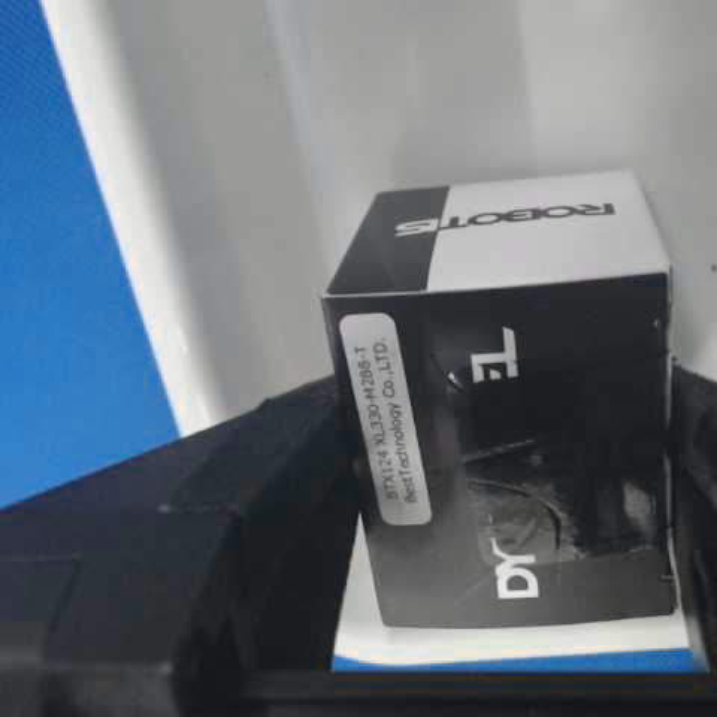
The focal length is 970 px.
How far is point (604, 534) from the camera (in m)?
0.147
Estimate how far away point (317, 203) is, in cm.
18.4
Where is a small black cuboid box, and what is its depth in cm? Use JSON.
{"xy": [499, 309], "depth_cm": 13.0}
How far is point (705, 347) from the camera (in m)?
0.192
